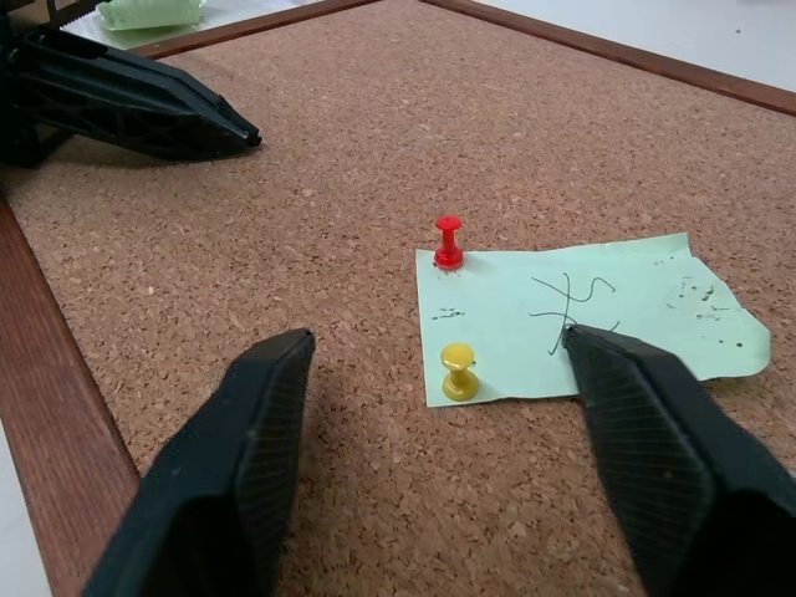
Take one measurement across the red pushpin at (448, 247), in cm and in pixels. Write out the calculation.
Real span ≈ 1.5 cm
Edge pixels: (448, 215), (448, 269)
Apparent span = 269 − 215 = 54 px
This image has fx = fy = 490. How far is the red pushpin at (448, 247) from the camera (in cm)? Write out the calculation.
Distance = focal length × real span ÷ apparent span = 490 × 1.5 ÷ 54 = 13.6 cm
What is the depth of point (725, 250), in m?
0.139
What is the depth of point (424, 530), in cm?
8.8
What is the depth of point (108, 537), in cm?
8.9
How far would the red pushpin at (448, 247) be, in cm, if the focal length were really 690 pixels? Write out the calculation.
Distance = focal length × real span ÷ apparent span = 690 × 1.5 ÷ 54 = 19.2 cm
